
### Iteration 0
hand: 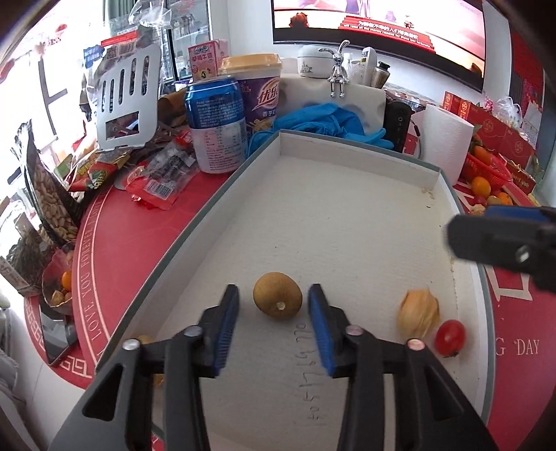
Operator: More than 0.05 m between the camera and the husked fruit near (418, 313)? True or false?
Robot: True
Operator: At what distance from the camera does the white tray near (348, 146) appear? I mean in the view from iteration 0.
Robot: I'd estimate 0.223 m.
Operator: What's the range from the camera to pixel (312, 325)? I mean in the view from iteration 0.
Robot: Depth: 0.118 m.

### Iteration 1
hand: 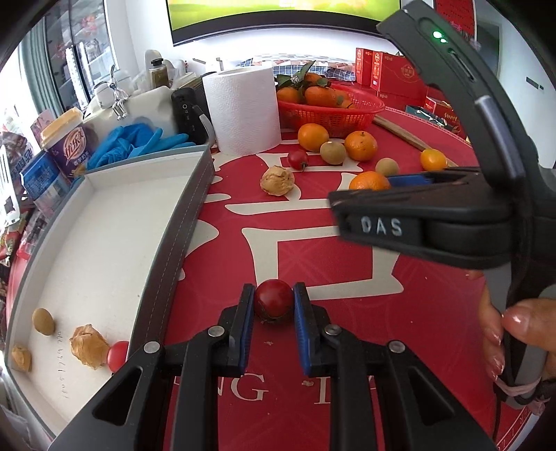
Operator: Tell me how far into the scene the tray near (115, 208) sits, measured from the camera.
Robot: Close to 0.199 m.
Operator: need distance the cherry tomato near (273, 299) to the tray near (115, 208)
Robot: The distance is about 0.215 m.
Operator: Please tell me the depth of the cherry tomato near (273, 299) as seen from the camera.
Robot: Roughly 0.109 m from the viewpoint.
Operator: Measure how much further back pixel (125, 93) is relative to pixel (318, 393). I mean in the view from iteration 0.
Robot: Around 0.091 m deeper.
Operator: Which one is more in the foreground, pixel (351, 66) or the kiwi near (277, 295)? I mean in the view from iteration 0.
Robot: Going with the kiwi near (277, 295).
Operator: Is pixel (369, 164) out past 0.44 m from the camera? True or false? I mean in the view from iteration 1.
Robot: False
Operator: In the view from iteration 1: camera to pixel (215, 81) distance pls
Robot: I'd estimate 0.172 m.
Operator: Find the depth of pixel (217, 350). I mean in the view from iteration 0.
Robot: I'd say 0.070 m.
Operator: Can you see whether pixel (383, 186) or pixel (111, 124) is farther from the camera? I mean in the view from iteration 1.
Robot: Pixel (111, 124) is further away.
